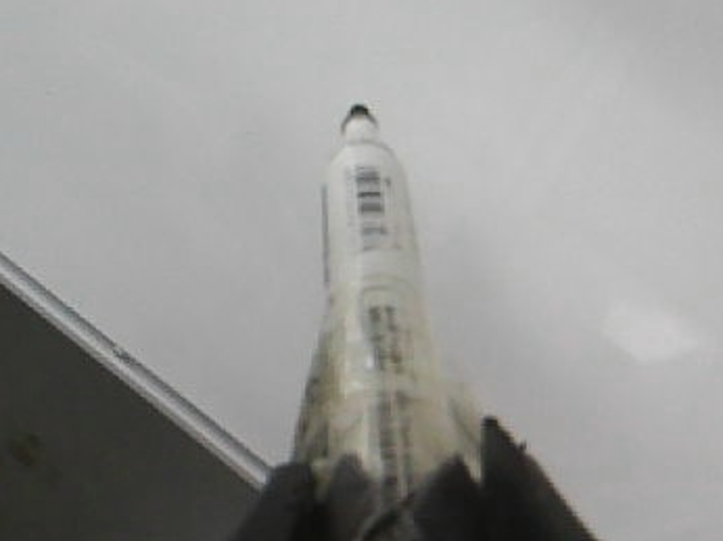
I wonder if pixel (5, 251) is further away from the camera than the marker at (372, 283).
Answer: Yes
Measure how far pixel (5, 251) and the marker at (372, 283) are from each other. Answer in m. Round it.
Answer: 0.36 m
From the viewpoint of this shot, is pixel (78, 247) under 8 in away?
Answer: No
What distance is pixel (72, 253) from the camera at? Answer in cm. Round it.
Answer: 48 cm
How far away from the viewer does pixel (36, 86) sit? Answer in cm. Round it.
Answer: 44 cm
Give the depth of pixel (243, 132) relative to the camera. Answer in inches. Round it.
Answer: 15 in
